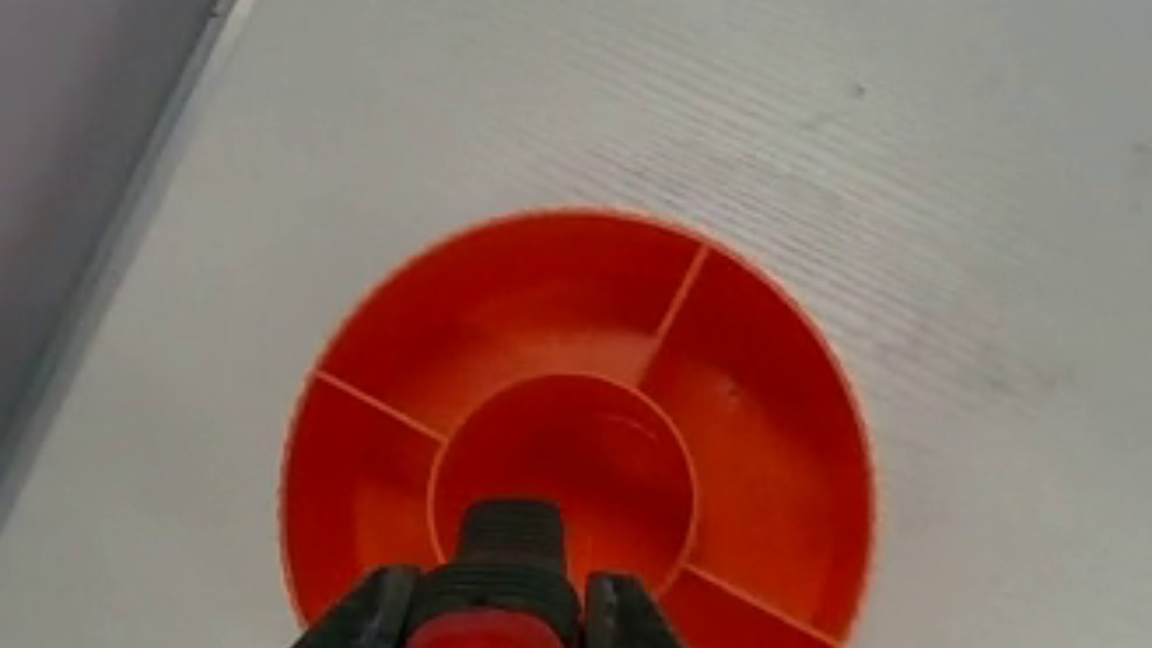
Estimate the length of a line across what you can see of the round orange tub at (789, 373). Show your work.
Actual span ≈ 14.4 cm
Edges: (310, 382), (874, 509)
Apparent span = sqrt((874 - 310)^2 + (509 - 382)^2) = 578 px
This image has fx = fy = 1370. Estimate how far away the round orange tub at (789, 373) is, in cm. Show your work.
Distance = focal length * actual span / apparent span = 1370 * 14.4 / 578 = 34.1 cm
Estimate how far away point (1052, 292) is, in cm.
42.1
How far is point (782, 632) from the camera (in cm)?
33.1
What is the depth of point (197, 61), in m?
0.466
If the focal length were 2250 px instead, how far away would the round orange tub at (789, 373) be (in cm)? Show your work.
Distance = focal length * actual span / apparent span = 2250 * 14.4 / 578 = 56.1 cm
